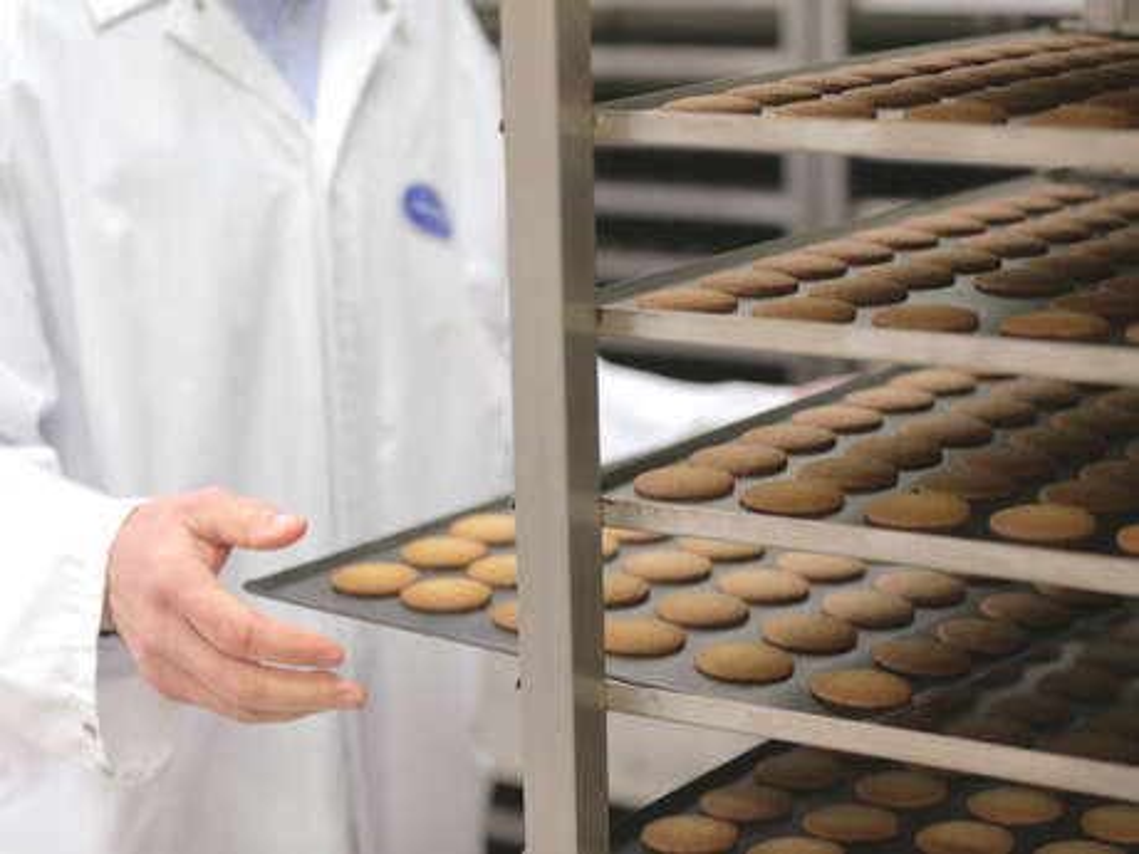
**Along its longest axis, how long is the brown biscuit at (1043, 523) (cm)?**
6

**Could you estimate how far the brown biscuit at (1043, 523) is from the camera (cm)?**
133

